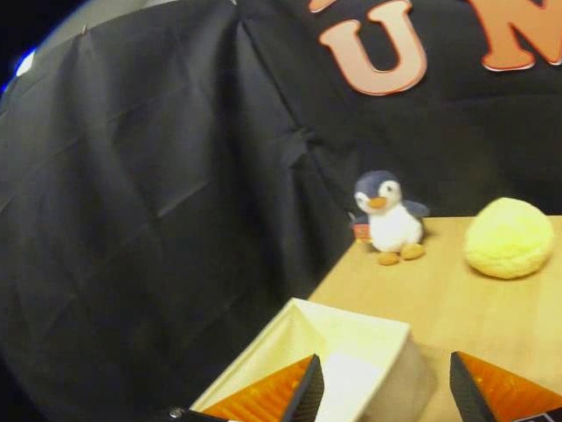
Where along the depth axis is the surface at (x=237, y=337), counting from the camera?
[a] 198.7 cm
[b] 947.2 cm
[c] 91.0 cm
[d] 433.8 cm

c

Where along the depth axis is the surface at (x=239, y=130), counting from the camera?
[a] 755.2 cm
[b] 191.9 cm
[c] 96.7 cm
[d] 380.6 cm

c

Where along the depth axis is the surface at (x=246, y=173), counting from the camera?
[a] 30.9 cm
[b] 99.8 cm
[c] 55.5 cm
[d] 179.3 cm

b

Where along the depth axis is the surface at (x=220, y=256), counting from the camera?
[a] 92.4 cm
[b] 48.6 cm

a

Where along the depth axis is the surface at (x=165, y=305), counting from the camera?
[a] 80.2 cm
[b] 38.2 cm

a

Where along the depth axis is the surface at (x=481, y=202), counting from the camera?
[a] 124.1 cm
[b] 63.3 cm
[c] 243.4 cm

b

